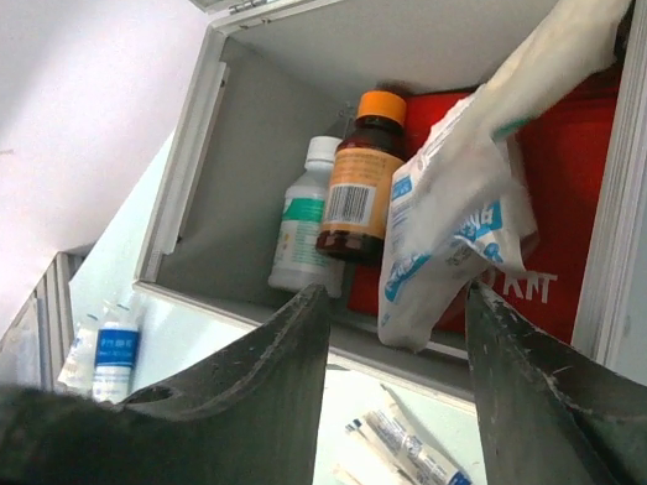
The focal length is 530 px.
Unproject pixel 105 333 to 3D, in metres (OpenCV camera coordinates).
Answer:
(-0.198, 0.084, 0.526)

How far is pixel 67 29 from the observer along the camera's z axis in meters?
0.551

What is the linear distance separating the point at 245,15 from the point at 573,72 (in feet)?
0.612

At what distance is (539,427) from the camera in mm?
69

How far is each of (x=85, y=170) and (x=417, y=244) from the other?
55.7 cm

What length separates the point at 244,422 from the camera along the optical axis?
70 mm

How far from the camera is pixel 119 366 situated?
0.519 meters

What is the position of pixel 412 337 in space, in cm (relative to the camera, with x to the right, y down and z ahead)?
(4.0, 4.2, 23.4)

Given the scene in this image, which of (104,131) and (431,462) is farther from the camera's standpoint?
(104,131)

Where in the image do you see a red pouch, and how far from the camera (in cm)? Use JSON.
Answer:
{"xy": [563, 199], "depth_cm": 20.1}

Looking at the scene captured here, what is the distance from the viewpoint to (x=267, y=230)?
0.351 metres

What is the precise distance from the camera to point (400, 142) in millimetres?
302

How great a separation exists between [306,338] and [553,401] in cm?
5.6

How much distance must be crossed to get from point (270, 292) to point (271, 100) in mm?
123

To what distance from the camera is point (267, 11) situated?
27.6 cm

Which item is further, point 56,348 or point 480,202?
point 56,348

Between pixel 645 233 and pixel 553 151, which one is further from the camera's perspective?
pixel 553 151

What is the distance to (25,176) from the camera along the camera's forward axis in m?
0.656
